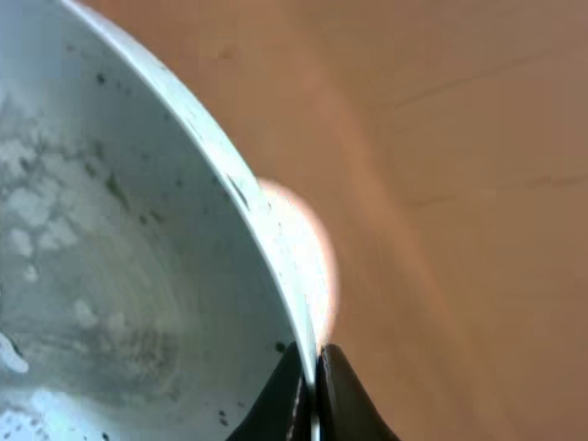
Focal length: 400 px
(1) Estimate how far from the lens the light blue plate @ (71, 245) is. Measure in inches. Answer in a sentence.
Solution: In camera coordinates, the light blue plate @ (71, 245) has a depth of 4.9 in.
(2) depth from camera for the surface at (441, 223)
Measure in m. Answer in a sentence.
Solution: In this image, the depth of the surface at (441, 223) is roughly 0.538 m.
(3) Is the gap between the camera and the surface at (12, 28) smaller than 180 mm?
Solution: yes
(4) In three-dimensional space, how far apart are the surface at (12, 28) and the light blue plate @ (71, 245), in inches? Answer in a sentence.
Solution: The surface at (12, 28) and the light blue plate @ (71, 245) sit about 2.4 in from each other.
